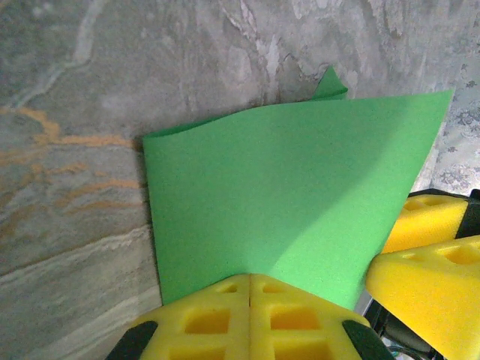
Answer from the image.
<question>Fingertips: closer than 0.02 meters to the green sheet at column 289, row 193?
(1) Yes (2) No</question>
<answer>2</answer>
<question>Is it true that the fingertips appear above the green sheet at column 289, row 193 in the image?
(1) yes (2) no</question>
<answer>2</answer>
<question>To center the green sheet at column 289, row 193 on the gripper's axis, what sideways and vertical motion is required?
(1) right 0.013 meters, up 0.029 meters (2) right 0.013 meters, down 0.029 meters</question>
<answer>1</answer>
